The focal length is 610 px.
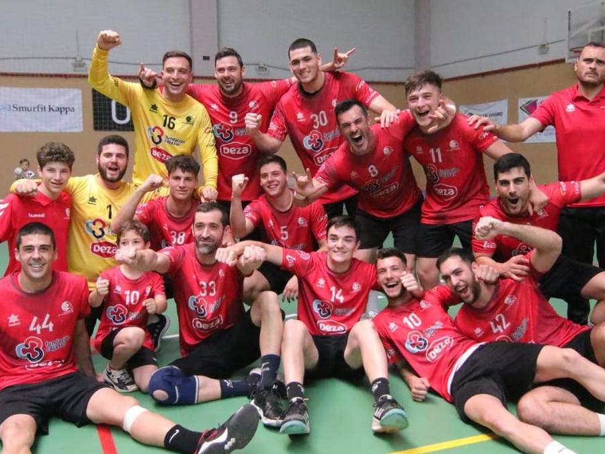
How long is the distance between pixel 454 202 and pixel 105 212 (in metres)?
2.88

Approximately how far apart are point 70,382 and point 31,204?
61.0 inches

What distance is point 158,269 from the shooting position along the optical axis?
432cm

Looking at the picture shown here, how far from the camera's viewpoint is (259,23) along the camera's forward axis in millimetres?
16875

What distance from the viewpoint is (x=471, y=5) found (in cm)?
1698

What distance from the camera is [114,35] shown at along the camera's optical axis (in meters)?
5.23

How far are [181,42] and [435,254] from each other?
42.5 feet

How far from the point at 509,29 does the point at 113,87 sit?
1314cm

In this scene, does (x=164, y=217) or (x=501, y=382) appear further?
(x=164, y=217)

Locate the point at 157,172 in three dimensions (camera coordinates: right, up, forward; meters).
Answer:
(-1.32, 0.50, 5.59)

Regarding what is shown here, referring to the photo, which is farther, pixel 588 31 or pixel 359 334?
pixel 588 31

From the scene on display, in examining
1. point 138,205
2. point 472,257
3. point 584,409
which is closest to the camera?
point 584,409

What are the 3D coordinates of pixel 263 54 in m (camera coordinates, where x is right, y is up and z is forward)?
(-1.07, 4.79, 16.93)

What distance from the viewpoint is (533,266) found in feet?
13.2

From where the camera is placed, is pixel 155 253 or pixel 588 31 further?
pixel 588 31

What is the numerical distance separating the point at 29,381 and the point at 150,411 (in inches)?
31.1

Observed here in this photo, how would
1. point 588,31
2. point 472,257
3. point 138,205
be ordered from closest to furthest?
point 472,257, point 138,205, point 588,31

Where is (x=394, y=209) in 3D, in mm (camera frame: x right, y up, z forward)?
(826, 156, 5422)

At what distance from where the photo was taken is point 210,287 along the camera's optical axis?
443cm

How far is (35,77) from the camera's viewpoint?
15.1 metres

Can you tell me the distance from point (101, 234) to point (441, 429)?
120 inches

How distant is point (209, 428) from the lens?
3763 mm

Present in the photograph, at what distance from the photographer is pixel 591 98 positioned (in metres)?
4.74
